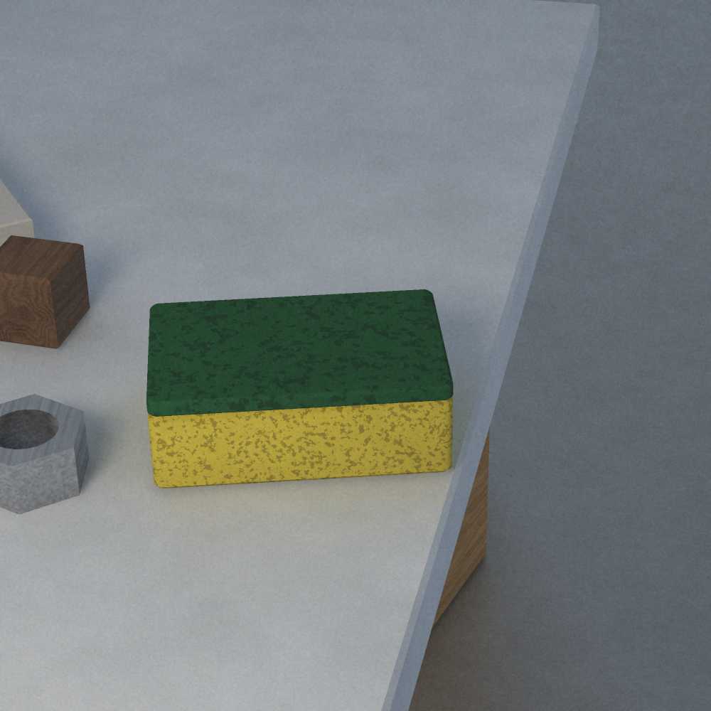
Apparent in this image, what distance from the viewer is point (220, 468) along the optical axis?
618 millimetres

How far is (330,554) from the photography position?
0.590 meters

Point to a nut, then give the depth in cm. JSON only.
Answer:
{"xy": [40, 453], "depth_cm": 60.6}

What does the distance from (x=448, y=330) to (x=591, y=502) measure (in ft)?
4.699

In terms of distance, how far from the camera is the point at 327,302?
2.154 feet

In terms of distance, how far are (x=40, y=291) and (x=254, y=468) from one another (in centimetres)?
12.8

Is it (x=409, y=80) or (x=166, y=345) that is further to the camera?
(x=409, y=80)

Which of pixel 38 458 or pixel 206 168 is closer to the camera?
pixel 38 458

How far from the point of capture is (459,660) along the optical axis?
6.163 ft

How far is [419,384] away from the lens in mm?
609

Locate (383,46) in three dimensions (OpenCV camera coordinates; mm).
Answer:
(15, -166, 959)

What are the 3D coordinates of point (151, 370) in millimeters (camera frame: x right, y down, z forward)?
(-71, 5, 619)

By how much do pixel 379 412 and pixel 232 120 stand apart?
0.311 metres

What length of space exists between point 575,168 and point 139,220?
2131mm

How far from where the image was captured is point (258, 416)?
0.608 metres

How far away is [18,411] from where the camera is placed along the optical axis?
0.629 metres

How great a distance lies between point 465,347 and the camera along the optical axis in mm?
698
